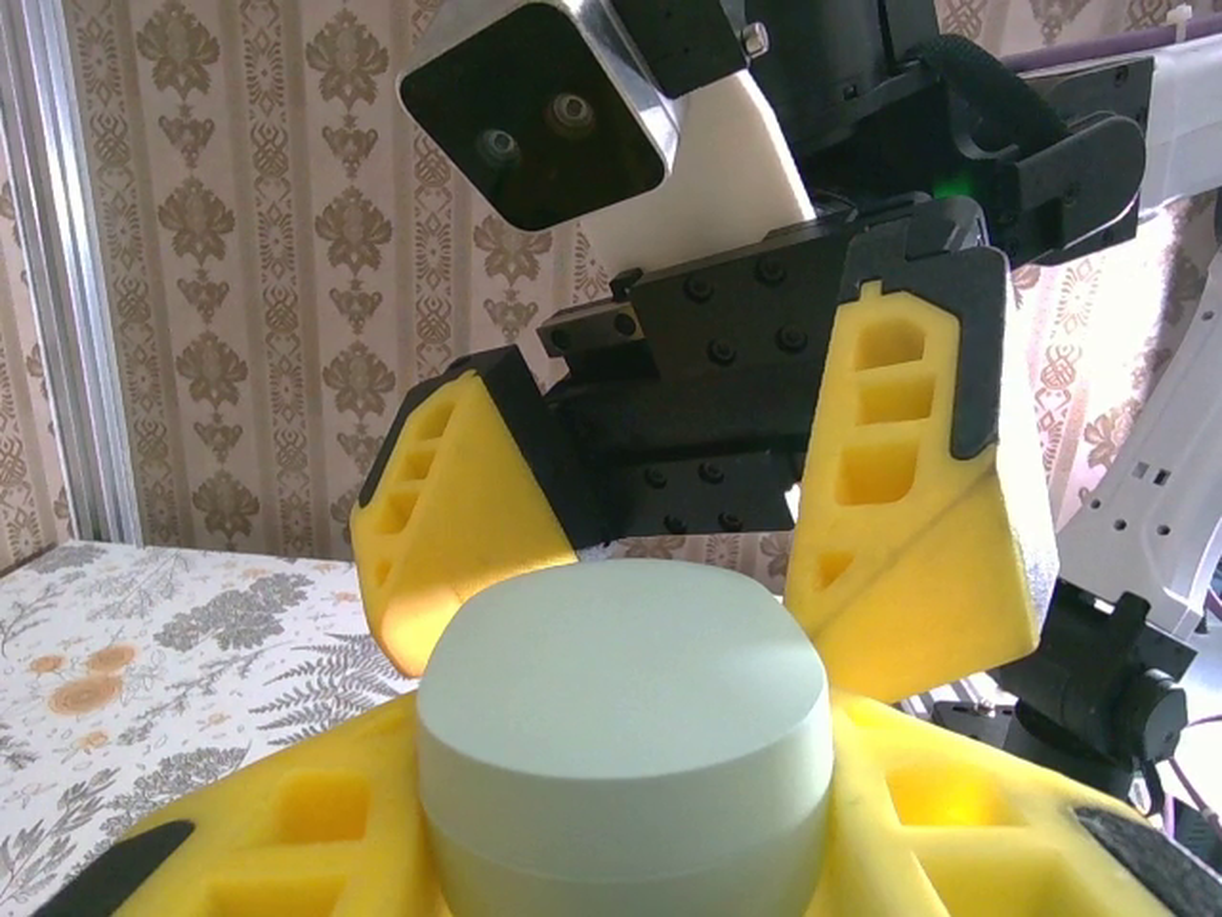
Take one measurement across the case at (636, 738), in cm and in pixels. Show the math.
Physical size: about 3.5 cm
Opposite edges: (419, 738), (831, 738)
Size in the image = 831 - 419 = 412 px
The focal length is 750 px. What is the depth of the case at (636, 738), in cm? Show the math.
Depth = focal length * physical size / size in the image = 750 * 3.5 / 412 = 6.4 cm
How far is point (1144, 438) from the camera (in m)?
0.374
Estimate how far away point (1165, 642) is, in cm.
35.6
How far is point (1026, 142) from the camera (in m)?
0.215
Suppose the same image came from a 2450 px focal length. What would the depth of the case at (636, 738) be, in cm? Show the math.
Depth = focal length * physical size / size in the image = 2450 * 3.5 / 412 = 20.8 cm
